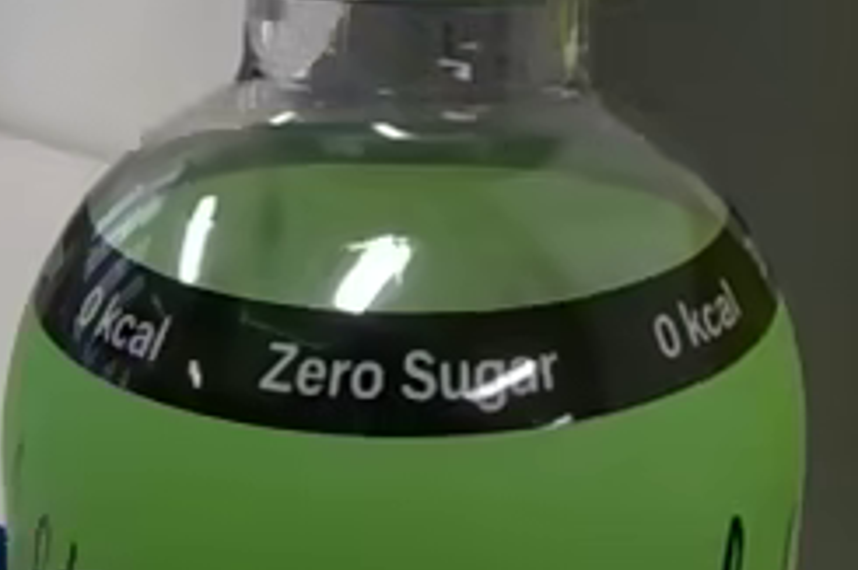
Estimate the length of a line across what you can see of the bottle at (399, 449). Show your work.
True size: about 5.7 cm
Edge pixels: (5, 449), (803, 449)
Size in pixels = 803 - 5 = 798 px
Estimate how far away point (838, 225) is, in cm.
27.5
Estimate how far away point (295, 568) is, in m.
0.082
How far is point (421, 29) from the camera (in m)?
0.090
